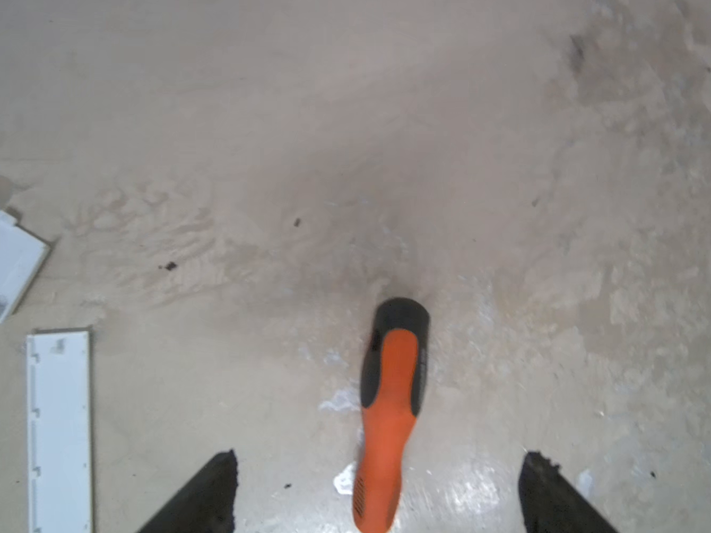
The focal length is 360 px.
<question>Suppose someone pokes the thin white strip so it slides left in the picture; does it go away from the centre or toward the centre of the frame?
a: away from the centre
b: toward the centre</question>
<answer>a</answer>
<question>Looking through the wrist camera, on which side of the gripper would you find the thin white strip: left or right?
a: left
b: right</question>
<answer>a</answer>
